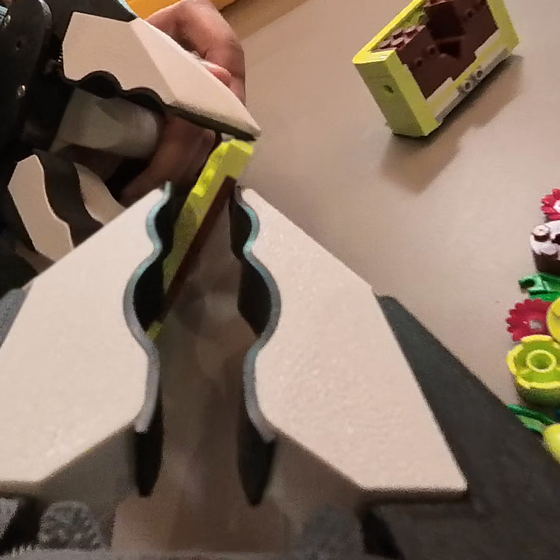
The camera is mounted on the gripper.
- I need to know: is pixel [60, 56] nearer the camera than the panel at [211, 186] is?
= nope
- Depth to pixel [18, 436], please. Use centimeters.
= 6.7
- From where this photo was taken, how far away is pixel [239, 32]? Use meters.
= 0.406
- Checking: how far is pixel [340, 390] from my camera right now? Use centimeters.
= 7.9
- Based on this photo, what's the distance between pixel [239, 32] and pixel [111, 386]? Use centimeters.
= 39.6
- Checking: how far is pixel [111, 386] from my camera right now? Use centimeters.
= 7.5
